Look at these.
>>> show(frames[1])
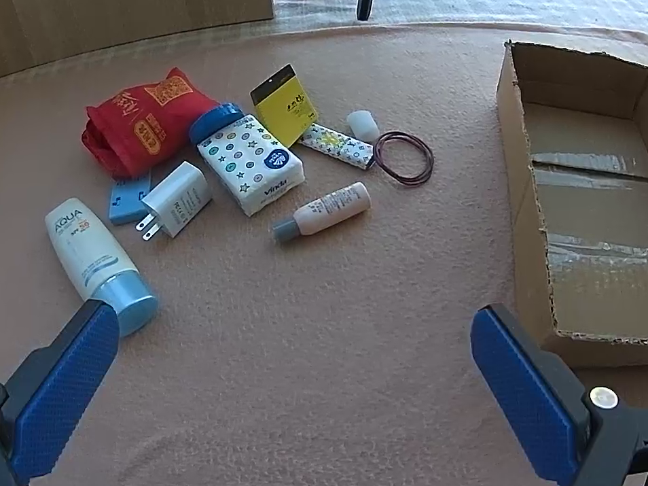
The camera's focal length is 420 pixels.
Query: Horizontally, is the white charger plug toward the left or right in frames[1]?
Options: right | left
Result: left
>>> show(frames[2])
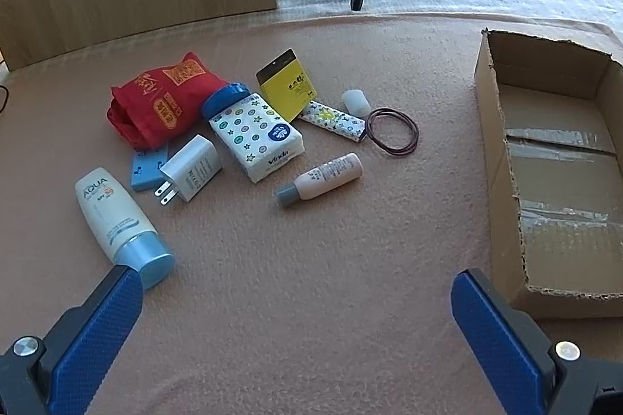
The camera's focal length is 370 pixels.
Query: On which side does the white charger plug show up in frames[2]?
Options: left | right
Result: left
